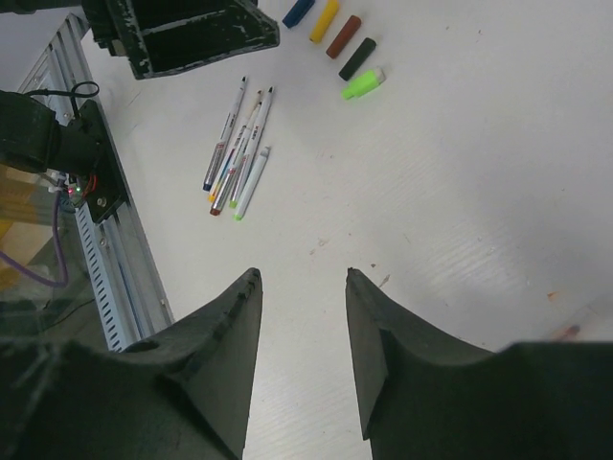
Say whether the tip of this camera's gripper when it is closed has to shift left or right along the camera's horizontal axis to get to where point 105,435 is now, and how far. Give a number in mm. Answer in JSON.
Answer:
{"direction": "left", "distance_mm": 21}

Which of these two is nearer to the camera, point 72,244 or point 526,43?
point 526,43

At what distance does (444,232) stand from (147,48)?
236 mm

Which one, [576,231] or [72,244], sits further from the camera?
[72,244]

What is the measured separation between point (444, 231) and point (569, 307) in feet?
0.314

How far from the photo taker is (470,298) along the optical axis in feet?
0.906

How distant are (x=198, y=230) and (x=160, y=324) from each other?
0.402 ft

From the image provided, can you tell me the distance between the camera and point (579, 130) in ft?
0.840

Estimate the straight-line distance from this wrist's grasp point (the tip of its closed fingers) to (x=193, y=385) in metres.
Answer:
0.092

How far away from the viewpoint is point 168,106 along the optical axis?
481mm

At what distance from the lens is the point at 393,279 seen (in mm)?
307

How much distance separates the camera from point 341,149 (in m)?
0.347

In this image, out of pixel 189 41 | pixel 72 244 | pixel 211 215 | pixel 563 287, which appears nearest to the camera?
pixel 189 41

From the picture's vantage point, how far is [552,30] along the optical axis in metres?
0.273

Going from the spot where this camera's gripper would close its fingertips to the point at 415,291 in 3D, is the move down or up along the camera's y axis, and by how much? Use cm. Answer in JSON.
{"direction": "down", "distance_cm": 2.9}

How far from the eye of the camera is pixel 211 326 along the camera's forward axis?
0.088 metres

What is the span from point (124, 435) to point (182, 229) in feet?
1.355

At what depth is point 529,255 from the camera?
26.1 centimetres

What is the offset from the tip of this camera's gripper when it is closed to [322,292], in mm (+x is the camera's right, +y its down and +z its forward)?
(14, 37, 188)

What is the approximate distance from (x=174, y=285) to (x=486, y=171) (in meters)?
0.343

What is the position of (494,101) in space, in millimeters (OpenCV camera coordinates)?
(145, -102, 286)

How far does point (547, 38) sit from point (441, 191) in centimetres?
13.4

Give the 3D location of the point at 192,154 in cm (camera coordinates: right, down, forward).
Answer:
(-13.8, -9.3, 44.5)

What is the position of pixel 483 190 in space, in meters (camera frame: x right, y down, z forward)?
(0.133, -0.032, 0.282)

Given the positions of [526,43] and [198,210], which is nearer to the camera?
[526,43]

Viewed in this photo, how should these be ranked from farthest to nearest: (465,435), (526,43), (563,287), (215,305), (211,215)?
(211,215) → (526,43) → (563,287) → (215,305) → (465,435)

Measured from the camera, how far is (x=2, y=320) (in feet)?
2.174
